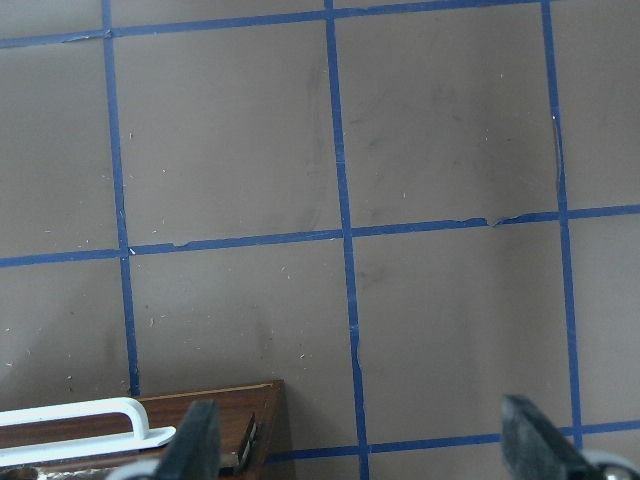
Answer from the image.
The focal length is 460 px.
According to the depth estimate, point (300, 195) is 0.506 meters from the camera.
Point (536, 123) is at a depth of 0.506 meters.
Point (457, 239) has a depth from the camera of 0.508 meters.
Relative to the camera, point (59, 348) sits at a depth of 0.507 meters.
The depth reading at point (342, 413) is 0.510 meters.
